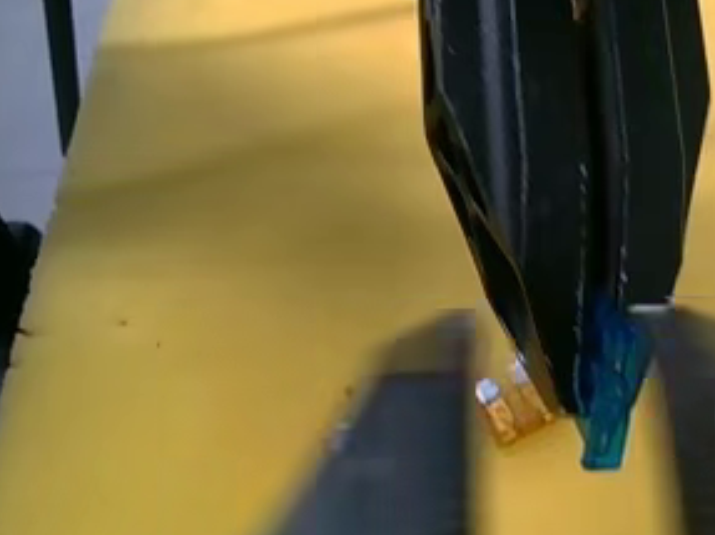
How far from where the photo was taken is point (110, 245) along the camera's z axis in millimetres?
295

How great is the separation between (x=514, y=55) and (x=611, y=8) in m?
0.01

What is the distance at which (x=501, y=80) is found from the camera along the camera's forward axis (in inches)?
4.34

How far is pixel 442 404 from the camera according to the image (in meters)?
0.08

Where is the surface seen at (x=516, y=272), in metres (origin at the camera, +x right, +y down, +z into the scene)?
(0.018, 0.001, 0.105)

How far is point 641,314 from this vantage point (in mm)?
103

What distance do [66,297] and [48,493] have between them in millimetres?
60

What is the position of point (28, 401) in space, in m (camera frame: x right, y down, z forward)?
(-0.086, 0.036, 0.268)

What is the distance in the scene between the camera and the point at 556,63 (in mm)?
111

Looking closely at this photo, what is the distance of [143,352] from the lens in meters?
0.27

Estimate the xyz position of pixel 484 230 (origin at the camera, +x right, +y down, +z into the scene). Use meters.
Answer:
(0.015, -0.004, 0.113)

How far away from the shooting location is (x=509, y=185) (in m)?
0.11

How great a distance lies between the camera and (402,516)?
67 millimetres

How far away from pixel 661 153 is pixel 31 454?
0.20 metres

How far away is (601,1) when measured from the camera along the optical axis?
11.6 cm

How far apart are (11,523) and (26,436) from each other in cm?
2.4
